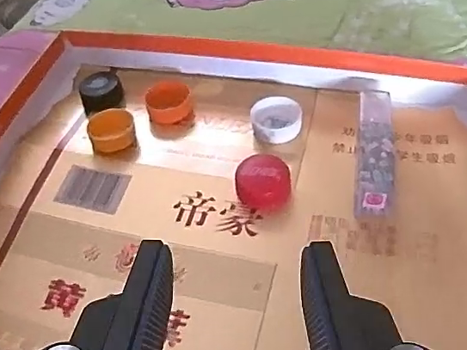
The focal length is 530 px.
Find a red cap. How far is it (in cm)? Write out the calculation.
Position in the image: (261, 180)
Opposite edges: (263, 153), (263, 211)
Size in the image = 211 - 153 = 58 px
Real size ≈ 3.1 cm
Depth = focal length * real size / size in the image = 530 * 3.1 / 58 = 28.3 cm
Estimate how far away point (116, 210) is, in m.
0.285
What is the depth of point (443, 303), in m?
0.230
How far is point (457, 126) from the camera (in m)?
0.308
